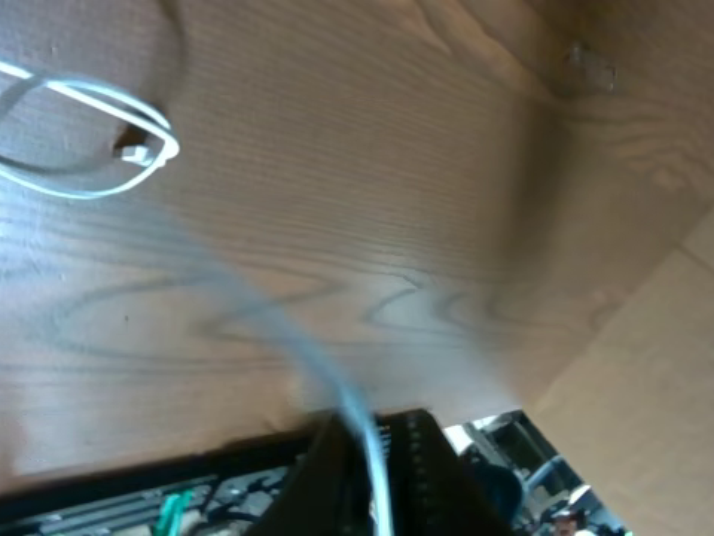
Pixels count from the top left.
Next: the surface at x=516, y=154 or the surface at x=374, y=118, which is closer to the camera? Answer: The surface at x=374, y=118
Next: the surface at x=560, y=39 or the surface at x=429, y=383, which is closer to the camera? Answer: The surface at x=560, y=39
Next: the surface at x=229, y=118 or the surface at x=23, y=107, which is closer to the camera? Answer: The surface at x=23, y=107
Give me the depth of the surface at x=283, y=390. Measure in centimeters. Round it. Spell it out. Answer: Forty-four centimetres
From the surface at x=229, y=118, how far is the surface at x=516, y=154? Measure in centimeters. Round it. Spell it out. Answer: Twenty-three centimetres
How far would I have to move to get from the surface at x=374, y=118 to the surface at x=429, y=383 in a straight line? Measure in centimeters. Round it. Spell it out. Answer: Thirty-nine centimetres
